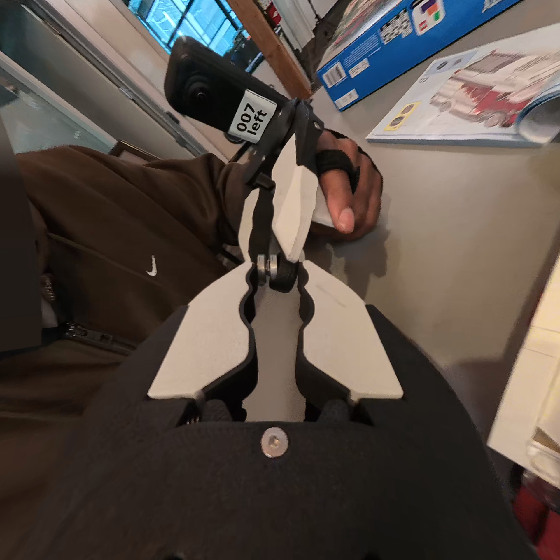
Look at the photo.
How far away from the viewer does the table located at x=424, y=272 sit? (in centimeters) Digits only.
19.1
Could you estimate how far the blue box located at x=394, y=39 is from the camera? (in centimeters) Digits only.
32.1
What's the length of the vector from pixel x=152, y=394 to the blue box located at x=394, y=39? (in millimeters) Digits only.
481
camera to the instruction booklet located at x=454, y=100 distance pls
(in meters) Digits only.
0.250
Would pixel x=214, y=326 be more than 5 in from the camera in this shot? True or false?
false
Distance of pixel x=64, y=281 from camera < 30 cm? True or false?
true
